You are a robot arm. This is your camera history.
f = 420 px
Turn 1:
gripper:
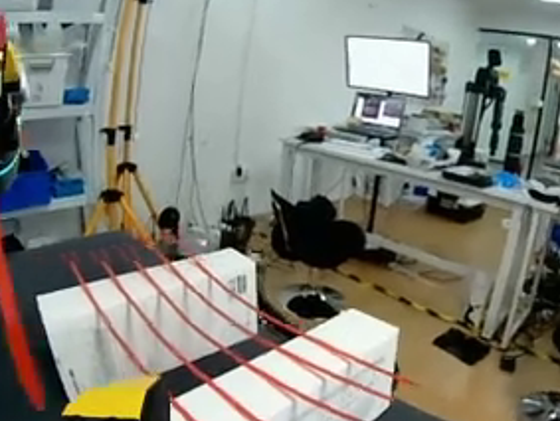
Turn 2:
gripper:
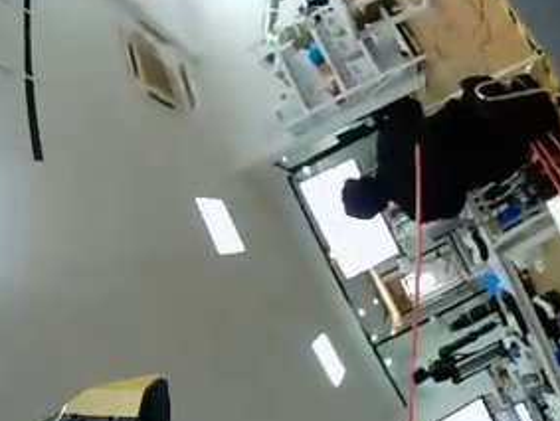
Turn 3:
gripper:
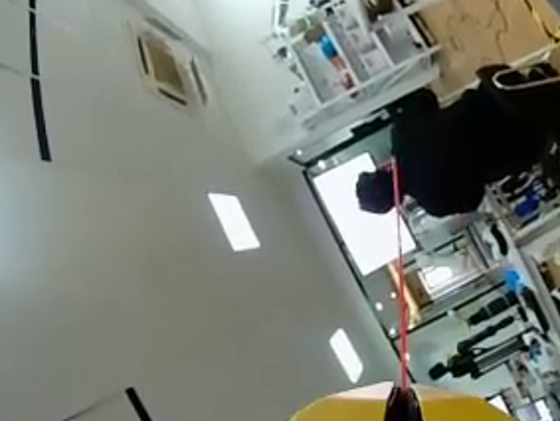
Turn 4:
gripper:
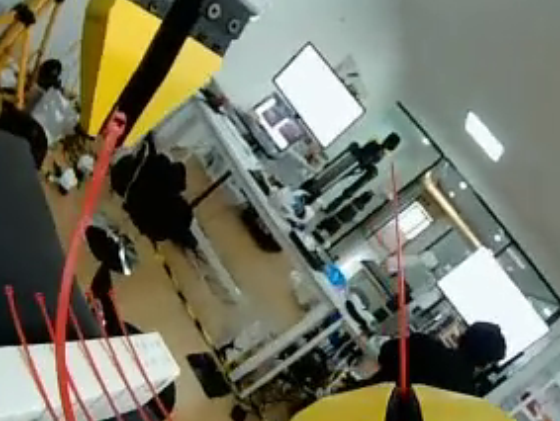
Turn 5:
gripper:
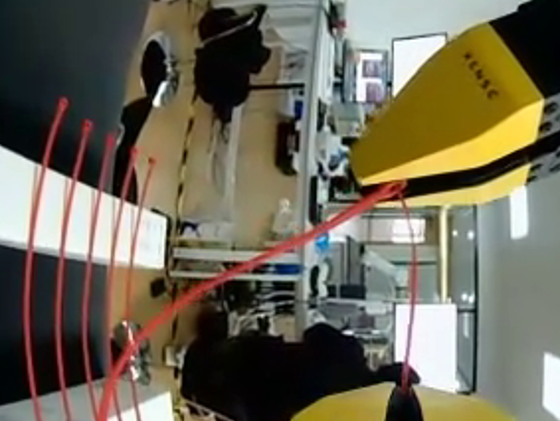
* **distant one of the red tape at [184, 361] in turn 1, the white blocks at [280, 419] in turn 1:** The red tape
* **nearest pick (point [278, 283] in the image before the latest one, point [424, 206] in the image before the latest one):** Point [278, 283] in the image before the latest one
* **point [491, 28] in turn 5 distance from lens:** 0.08m
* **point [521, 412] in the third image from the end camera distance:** 2.04m
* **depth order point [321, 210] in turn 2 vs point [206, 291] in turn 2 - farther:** Point [206, 291] in turn 2
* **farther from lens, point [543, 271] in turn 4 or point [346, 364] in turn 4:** Point [543, 271] in turn 4
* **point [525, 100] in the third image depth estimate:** 1.12m
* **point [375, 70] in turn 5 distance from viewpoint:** 2.48m
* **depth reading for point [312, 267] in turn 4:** 1.93m
